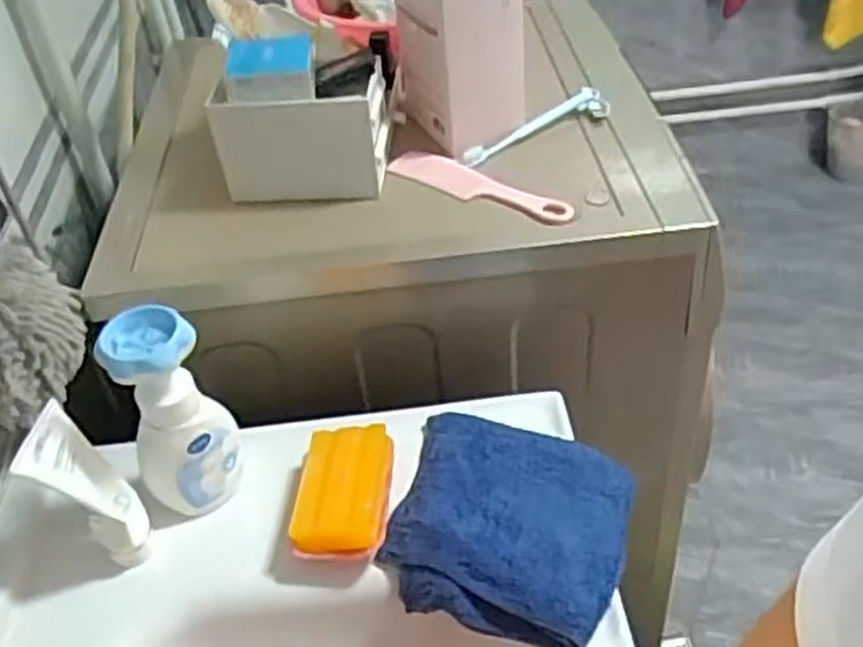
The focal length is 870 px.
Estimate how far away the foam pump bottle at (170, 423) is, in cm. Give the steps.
Opposite edges: (132, 307), (212, 512)
Real size ≈ 18.1 cm
Apparent size = sqrt((212 - 132)^2 + (512 - 307)^2) = 220 px
Depth = focal length * real size / apparent size = 870 * 18.1 / 220 = 71.6 cm
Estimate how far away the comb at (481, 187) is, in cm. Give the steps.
Opposite edges: (396, 157), (568, 222)
Real size ≈ 18.4 cm
Apparent size = sqrt((568 - 396)^2 + (222 - 157)^2) = 184 px
Depth = focal length * real size / apparent size = 870 * 18.4 / 184 = 87.0 cm
